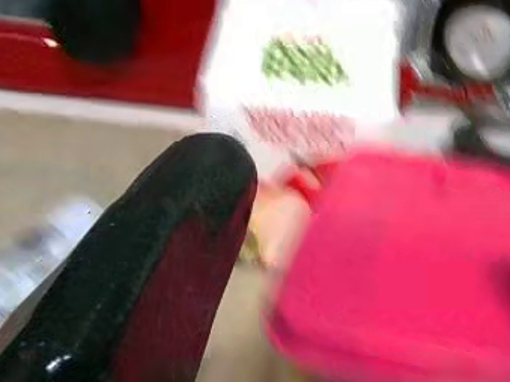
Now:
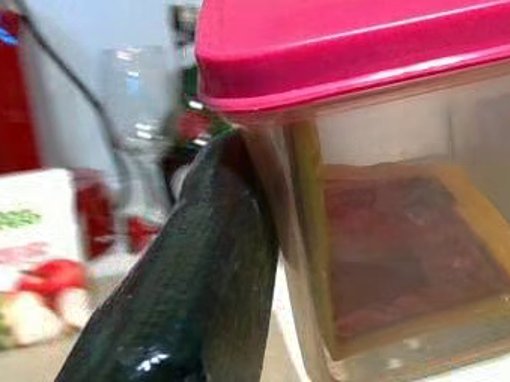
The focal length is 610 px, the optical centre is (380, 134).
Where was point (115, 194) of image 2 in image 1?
hidden
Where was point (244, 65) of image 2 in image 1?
moved
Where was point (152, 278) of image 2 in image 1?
on the gripper
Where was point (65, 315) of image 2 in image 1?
hidden
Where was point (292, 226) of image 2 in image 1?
moved
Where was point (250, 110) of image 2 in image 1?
moved
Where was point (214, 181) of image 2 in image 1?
on the gripper
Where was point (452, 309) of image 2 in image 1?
out of view
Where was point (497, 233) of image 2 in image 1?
out of view
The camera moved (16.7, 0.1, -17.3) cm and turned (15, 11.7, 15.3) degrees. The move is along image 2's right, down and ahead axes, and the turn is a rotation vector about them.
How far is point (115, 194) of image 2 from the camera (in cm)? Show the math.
In image 1: hidden, so can't triangulate
Depth ≈ 61.0 cm
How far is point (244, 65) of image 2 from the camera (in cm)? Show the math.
In image 1: it moved, so can't triangulate
Depth ≈ 7.2 cm
